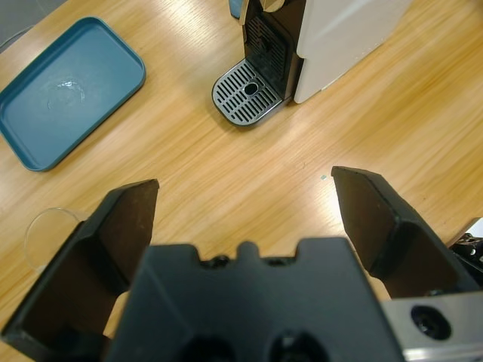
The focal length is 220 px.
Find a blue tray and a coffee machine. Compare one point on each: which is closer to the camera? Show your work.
Blue tray: at (86, 75), depth ≈ 35.3 cm
Coffee machine: at (303, 43), depth ≈ 20.4 cm
Depths: 20.4 < 35.3
Answer: coffee machine
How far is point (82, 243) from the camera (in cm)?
7.0
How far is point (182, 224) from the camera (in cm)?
31.7
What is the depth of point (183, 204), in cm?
32.1
